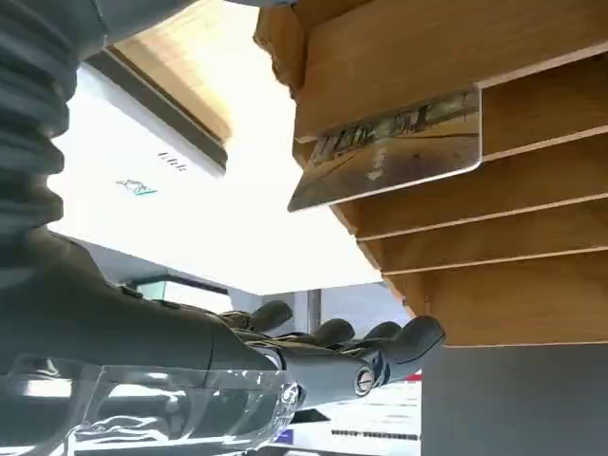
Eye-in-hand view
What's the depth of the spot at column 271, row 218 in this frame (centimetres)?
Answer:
about 43.2 cm
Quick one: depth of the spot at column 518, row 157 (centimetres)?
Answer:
about 15.2 cm
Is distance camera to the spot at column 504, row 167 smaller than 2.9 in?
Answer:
no
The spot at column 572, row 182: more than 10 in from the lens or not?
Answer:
no
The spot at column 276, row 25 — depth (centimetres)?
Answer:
about 15.3 cm
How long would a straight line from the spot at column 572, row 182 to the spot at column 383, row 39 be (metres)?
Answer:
about 0.084 m
